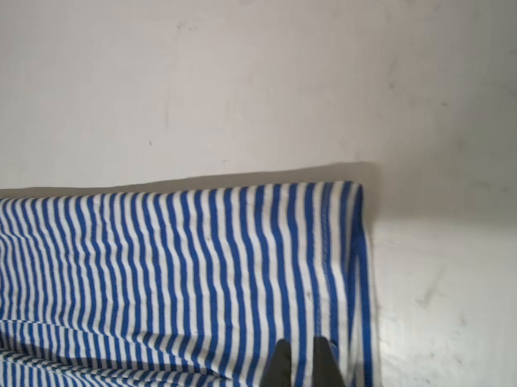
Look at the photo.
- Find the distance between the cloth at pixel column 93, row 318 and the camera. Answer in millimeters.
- 192 mm
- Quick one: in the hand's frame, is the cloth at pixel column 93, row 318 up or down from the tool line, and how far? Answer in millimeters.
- 67 mm down
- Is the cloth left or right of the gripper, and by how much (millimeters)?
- 140 mm to the left
